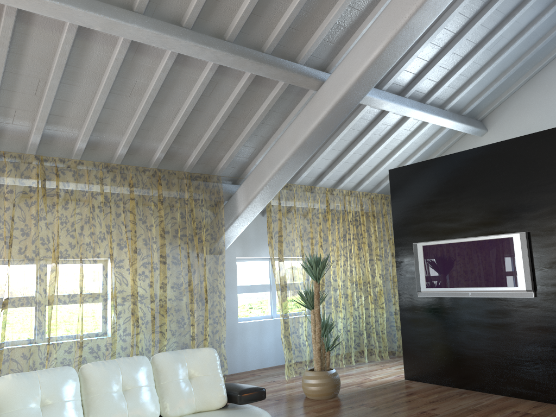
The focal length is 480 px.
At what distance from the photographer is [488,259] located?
16.5ft

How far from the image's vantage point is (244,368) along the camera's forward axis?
680 centimetres

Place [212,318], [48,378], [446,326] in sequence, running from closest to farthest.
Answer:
[48,378], [446,326], [212,318]

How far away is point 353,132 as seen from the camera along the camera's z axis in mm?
6336

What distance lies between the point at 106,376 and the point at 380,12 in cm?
395

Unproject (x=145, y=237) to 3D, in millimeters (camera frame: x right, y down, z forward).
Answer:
(-2895, 624, 10545)

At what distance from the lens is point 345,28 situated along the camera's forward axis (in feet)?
15.6

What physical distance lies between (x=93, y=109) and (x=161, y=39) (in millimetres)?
1118

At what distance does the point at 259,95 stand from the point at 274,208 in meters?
7.67

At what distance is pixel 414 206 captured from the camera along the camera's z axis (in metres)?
5.87

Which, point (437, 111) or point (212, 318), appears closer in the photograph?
point (437, 111)

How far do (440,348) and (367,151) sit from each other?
9.27 feet

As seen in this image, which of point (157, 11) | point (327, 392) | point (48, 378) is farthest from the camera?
point (327, 392)

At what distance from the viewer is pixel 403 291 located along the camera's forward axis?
5.93 m

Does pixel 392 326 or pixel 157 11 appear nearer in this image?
pixel 157 11

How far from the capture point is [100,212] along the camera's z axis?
10.5 m

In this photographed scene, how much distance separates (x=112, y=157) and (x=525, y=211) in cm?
436

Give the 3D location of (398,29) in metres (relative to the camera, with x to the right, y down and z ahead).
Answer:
(1.05, -1.57, 4.21)

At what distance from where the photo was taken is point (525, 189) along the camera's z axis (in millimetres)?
4829

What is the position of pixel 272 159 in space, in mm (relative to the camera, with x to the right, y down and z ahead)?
(-59, -557, 5515)

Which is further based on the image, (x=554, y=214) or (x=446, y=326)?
(x=446, y=326)

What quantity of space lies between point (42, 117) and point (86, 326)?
21.1 ft

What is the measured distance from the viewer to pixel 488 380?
5.02m
